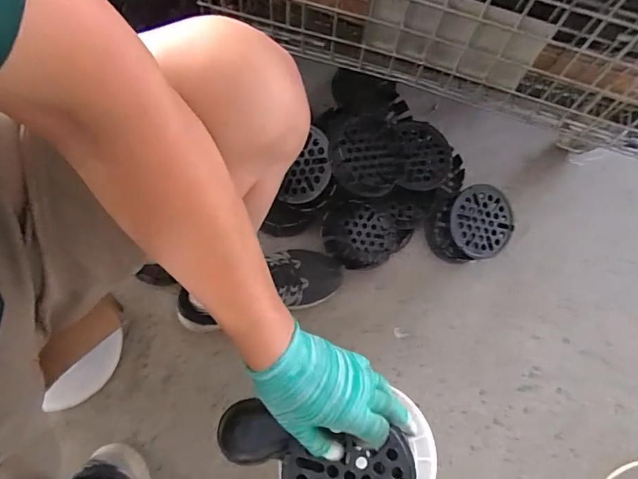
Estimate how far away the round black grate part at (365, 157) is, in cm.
71.1
